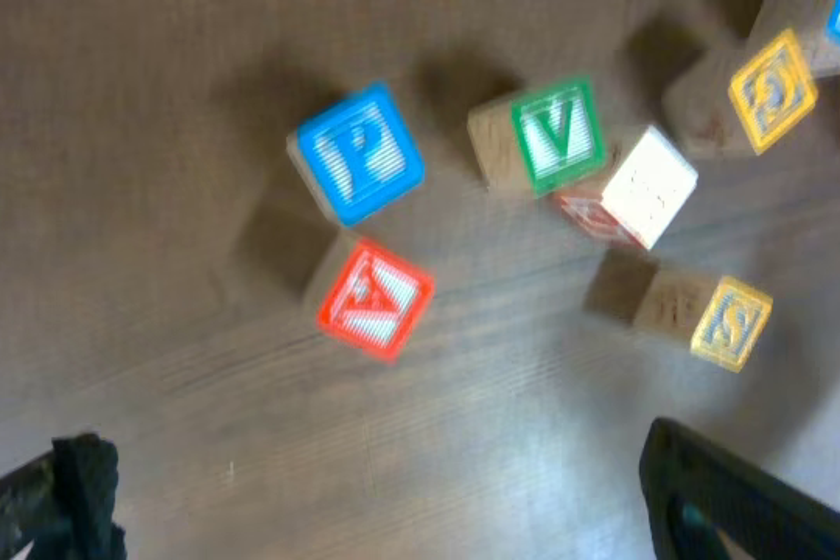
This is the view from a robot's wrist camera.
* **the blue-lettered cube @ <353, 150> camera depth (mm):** 151
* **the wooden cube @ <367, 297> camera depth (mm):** 161
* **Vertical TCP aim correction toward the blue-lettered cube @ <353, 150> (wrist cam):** up
